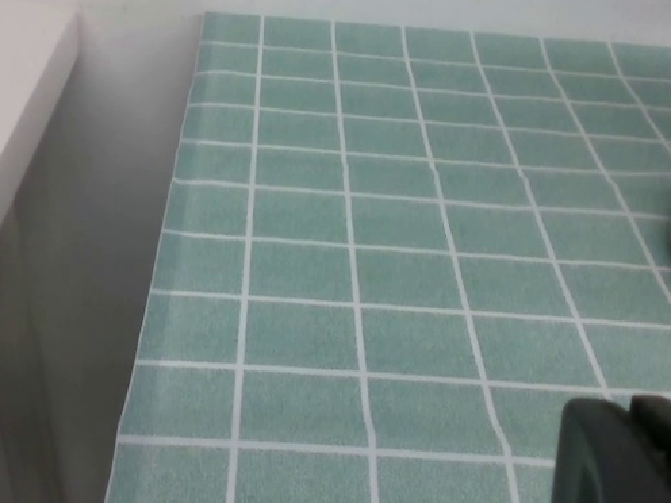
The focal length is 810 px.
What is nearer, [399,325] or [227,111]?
[399,325]

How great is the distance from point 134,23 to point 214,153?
0.620 feet

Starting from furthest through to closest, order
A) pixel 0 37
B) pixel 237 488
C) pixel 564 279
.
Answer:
1. pixel 0 37
2. pixel 564 279
3. pixel 237 488

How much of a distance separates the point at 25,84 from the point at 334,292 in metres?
0.25

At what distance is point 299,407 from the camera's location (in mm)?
321

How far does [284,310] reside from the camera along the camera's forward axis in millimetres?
362

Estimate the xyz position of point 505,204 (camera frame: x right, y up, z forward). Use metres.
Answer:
(0.092, 0.025, 0.448)

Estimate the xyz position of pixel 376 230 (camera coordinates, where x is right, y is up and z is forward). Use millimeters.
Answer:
(21, 11, 417)

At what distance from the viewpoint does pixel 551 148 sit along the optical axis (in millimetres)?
499

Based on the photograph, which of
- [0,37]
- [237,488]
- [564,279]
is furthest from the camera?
[0,37]

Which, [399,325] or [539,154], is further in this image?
[539,154]

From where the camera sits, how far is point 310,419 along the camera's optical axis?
1.043 ft

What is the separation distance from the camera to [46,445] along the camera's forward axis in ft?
2.67

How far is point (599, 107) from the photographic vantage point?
0.54m

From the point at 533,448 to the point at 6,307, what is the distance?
0.51 meters

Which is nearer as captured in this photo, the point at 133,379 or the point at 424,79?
the point at 133,379

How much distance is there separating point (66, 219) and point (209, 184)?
313 millimetres

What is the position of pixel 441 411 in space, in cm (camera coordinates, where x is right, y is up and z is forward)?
(4.2, -6.4, 33.0)

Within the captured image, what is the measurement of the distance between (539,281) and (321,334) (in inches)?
4.58

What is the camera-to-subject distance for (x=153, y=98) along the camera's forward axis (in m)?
0.62

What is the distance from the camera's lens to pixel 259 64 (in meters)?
0.54

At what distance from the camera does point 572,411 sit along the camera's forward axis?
10.9 centimetres

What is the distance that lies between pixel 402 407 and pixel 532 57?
0.35 m
